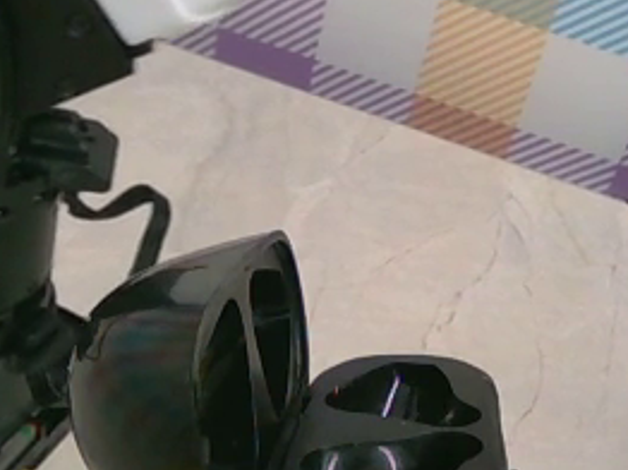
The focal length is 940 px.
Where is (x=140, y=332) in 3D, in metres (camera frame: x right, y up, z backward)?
(-0.013, -0.007, -0.073)

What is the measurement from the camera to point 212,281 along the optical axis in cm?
7.9

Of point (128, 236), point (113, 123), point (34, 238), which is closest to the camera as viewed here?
point (34, 238)

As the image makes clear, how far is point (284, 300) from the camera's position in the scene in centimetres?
10.0

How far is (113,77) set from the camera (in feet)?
0.757

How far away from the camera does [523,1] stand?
69.6 centimetres

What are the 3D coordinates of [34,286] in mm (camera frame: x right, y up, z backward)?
(-85, -16, -297)

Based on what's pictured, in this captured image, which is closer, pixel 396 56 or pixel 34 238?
pixel 34 238

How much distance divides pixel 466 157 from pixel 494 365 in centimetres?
20.6

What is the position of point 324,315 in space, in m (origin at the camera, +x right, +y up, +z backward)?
(0.007, -0.045, -0.535)

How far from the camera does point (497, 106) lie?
0.751 meters

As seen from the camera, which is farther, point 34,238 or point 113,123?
point 113,123

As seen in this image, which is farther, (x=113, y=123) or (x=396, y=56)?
(x=396, y=56)

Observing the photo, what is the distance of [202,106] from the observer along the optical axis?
2.226 ft

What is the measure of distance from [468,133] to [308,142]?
173 millimetres

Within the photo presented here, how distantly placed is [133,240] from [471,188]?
240mm

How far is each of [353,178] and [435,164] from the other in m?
0.068

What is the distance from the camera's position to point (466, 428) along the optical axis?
0.280 ft

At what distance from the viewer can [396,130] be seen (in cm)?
69.6

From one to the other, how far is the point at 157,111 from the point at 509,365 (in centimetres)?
30.3

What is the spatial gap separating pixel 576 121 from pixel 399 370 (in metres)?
0.670

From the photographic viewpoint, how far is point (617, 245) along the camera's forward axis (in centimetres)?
63.1

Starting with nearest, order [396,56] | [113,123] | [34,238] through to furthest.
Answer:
[34,238], [113,123], [396,56]
